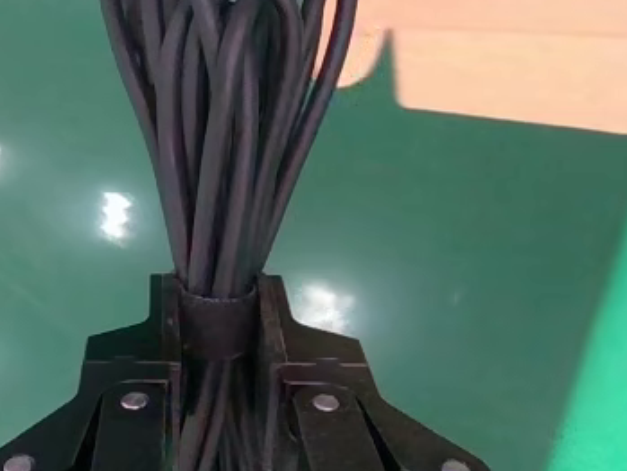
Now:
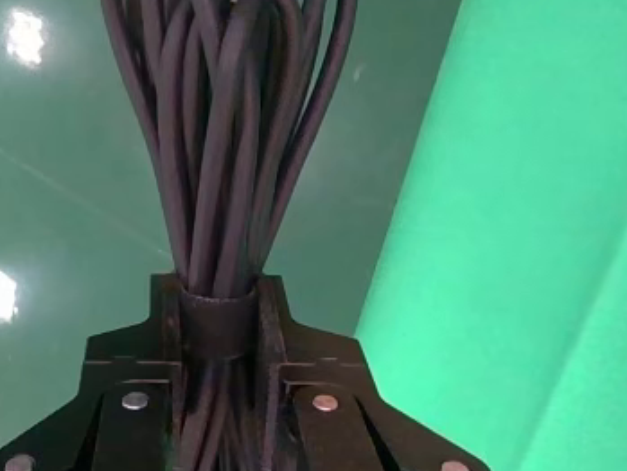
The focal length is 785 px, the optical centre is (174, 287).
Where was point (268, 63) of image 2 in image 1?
on the gripper
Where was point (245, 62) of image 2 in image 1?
moved
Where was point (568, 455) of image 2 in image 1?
out of view
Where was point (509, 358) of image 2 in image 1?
out of view
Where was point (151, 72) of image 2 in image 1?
on the gripper
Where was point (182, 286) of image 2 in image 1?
on the gripper
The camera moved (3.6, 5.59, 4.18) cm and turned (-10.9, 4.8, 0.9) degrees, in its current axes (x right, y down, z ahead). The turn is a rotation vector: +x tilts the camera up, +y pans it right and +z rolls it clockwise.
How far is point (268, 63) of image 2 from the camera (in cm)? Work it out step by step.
Match in image 1: it moves with the camera, so can't triangulate
Depth ≈ 13.9 cm
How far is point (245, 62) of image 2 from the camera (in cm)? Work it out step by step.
Match in image 1: it moved, so can't triangulate
Depth ≈ 13.2 cm
